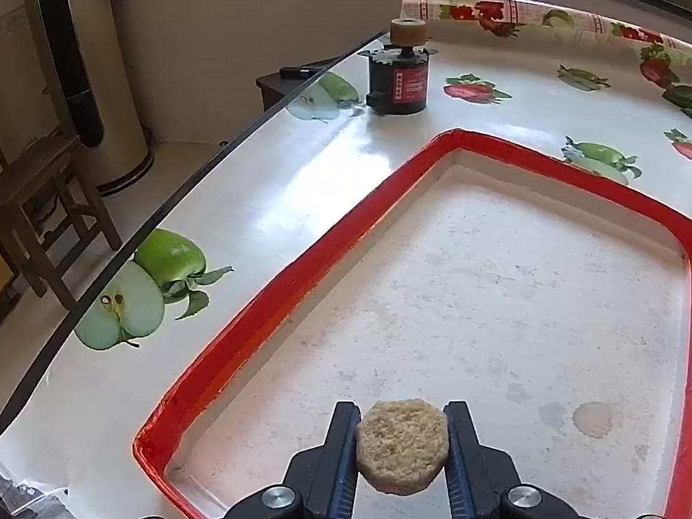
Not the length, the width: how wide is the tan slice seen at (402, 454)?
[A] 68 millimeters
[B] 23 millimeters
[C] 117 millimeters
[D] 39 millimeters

B

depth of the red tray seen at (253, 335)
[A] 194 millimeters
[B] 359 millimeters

A

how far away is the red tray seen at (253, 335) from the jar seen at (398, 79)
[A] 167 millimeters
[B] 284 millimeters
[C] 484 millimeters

B

